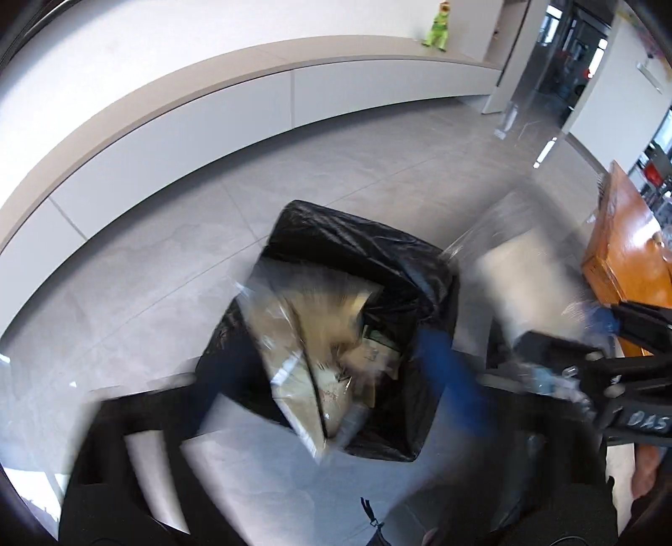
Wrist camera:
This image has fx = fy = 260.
Q: Pixel (465,339) is how far from the camera?
A: 57.3 cm
Q: Pixel (547,166) is how far from the camera?
A: 107.5 cm
Q: Pixel (166,360) is how far from the camera?
A: 50.4 cm
Q: Pixel (309,149) is how far from the camera?
A: 83.0 cm
Q: Pixel (205,89) is how far from the camera?
A: 38.9 cm
Q: Pixel (529,172) is how far from the camera?
A: 97.4 cm
